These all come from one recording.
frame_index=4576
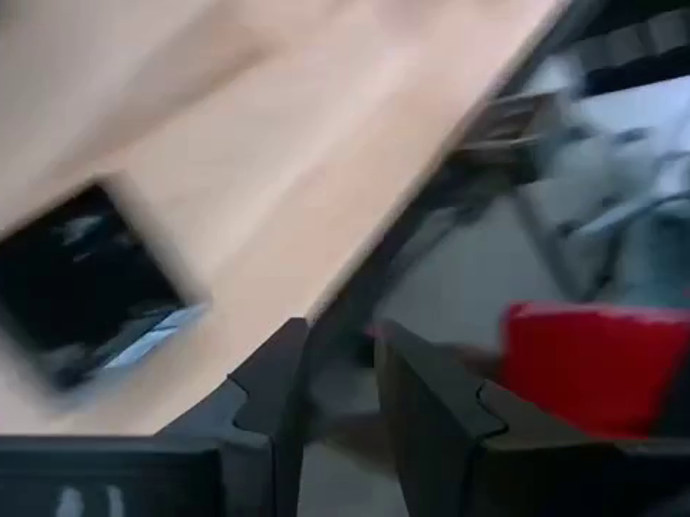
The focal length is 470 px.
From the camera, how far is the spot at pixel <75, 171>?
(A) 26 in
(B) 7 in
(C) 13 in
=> (B) 7 in
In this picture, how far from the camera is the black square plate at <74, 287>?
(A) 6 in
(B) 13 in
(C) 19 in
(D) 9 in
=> (A) 6 in
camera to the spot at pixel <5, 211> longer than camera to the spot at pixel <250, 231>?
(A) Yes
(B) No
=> (B) No
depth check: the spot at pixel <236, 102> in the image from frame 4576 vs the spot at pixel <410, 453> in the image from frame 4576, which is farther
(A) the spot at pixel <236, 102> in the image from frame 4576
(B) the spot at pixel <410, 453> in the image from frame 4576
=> (A) the spot at pixel <236, 102> in the image from frame 4576
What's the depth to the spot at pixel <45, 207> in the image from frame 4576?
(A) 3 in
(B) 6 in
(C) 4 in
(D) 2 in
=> (B) 6 in
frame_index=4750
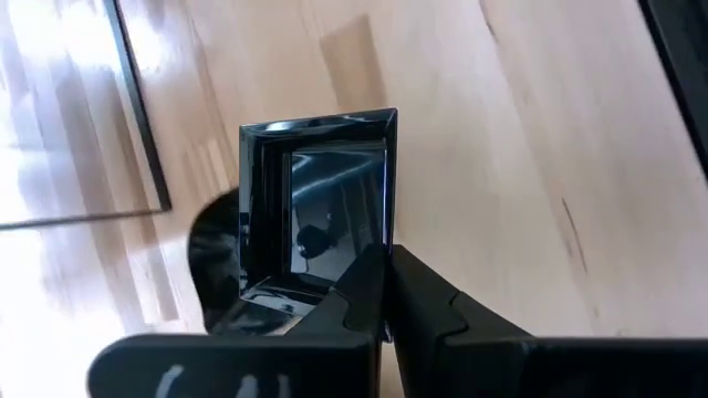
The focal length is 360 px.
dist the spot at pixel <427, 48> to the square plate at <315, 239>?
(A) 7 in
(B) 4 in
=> (B) 4 in
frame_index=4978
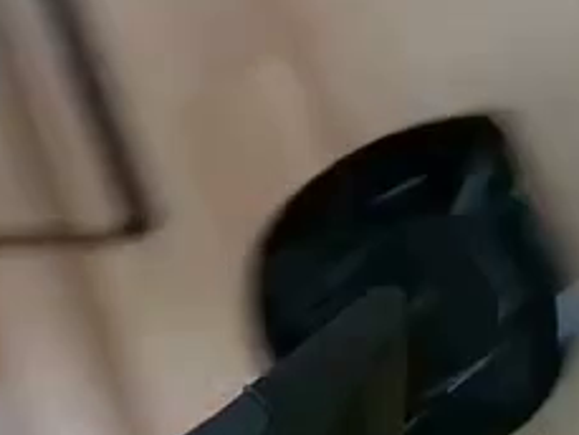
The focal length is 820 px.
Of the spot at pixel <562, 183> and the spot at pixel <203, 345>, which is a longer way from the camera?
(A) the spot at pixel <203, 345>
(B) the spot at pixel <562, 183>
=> (A) the spot at pixel <203, 345>
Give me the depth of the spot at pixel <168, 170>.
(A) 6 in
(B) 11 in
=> (B) 11 in
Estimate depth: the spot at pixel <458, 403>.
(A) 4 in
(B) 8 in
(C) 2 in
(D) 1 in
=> (B) 8 in
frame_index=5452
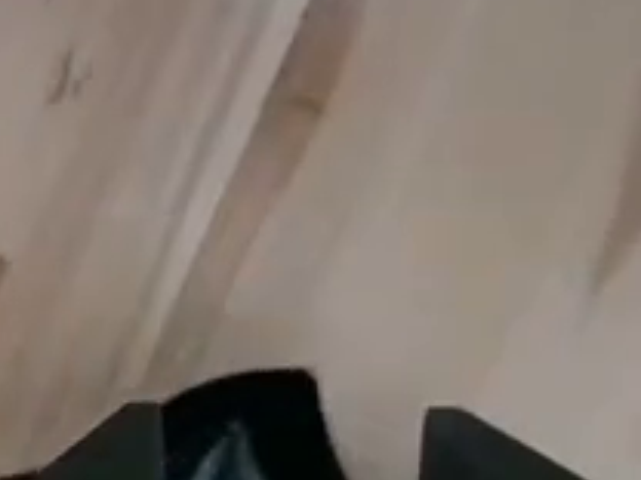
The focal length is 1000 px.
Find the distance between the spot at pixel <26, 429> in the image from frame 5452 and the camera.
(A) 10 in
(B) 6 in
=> (A) 10 in
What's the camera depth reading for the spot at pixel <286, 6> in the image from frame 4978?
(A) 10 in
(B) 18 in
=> (A) 10 in
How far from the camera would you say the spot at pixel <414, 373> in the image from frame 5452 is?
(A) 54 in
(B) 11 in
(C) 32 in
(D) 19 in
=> (B) 11 in
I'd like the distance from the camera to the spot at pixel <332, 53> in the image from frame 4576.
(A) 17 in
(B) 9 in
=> (B) 9 in
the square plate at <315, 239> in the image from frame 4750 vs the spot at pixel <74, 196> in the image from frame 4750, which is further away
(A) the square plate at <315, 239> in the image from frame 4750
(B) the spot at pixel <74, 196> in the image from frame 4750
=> (B) the spot at pixel <74, 196> in the image from frame 4750
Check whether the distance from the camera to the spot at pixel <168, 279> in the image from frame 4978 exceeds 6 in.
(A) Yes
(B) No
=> (A) Yes
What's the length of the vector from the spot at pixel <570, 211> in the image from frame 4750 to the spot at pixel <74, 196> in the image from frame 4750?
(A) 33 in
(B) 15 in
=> (B) 15 in
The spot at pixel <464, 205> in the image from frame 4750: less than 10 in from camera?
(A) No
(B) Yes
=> (B) Yes
